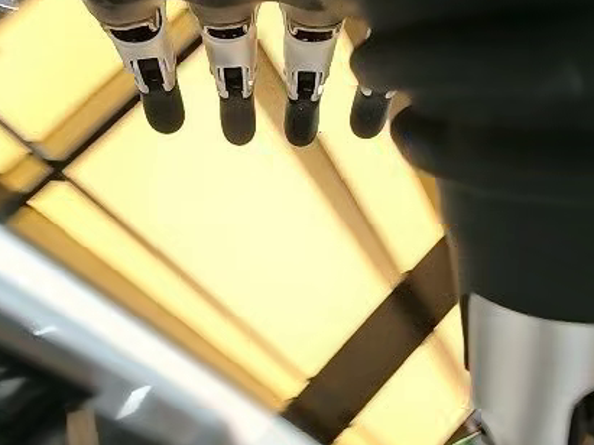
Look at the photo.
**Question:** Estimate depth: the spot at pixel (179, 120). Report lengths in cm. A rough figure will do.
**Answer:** Roughly 17 cm.

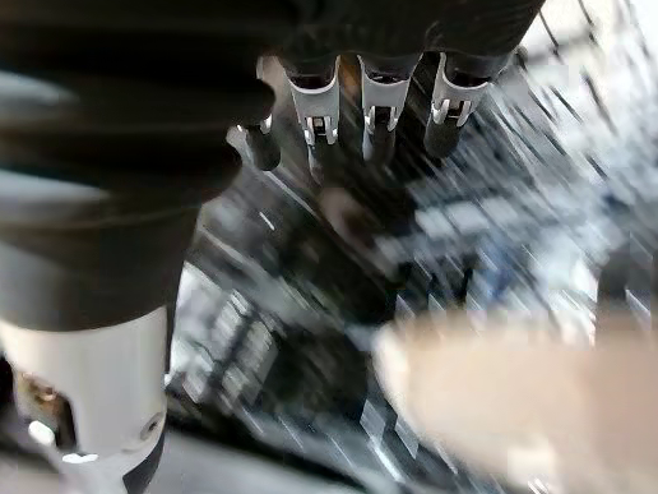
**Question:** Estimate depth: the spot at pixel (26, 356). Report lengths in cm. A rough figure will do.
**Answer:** Roughly 7 cm.

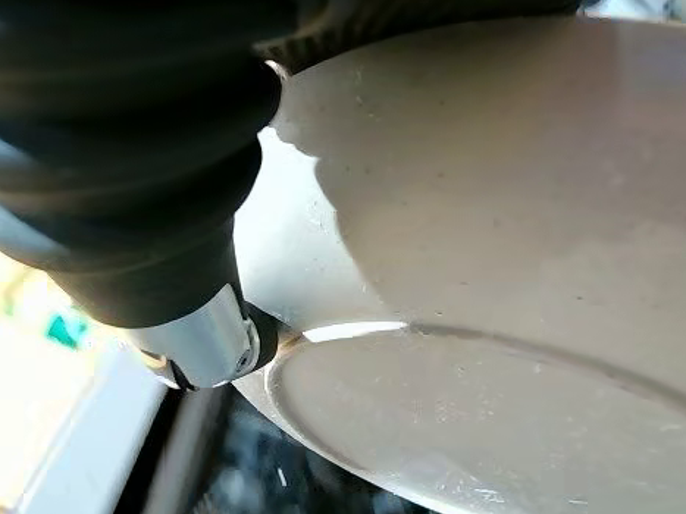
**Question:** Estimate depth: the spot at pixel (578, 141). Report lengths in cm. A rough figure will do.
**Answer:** Roughly 8 cm.

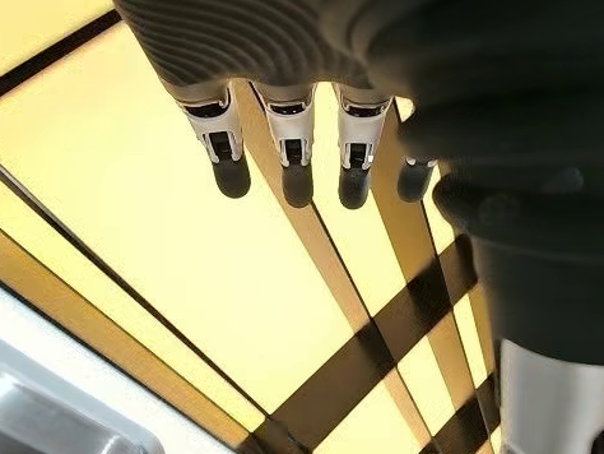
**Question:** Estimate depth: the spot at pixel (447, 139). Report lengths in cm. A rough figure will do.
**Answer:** Roughly 6 cm.

